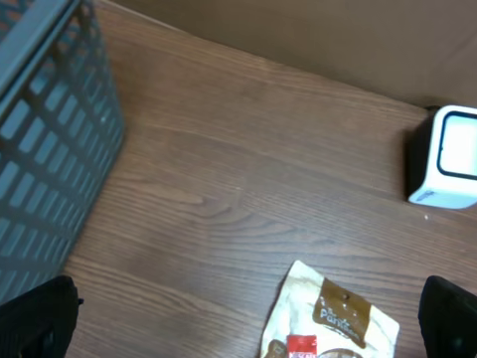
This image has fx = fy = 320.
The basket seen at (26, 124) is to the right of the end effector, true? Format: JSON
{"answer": false}
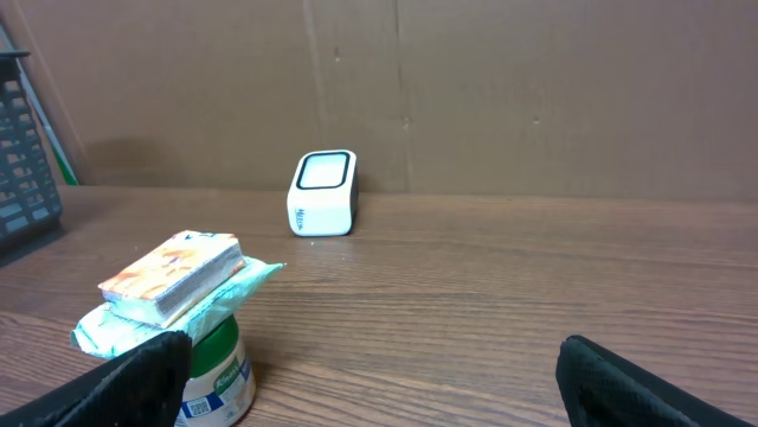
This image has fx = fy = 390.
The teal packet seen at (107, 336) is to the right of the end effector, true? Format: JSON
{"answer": false}
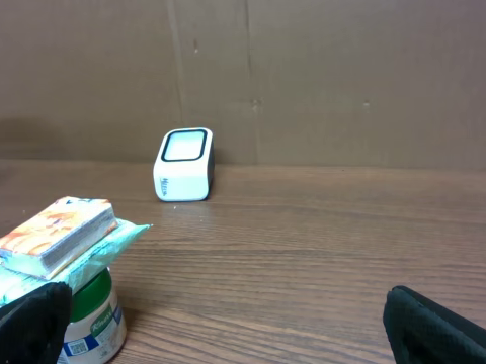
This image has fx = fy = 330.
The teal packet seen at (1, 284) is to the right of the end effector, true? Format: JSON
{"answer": false}
